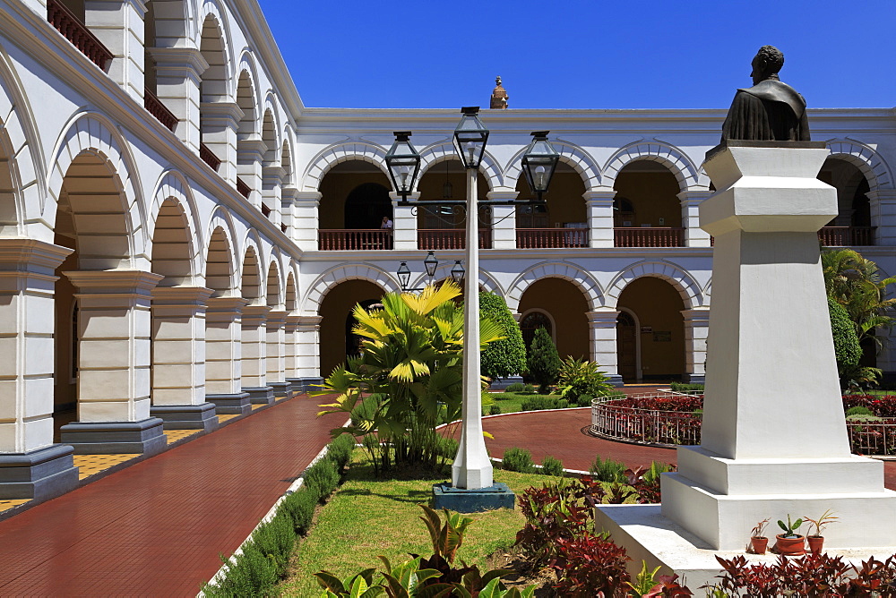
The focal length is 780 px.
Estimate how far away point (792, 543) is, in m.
4.043
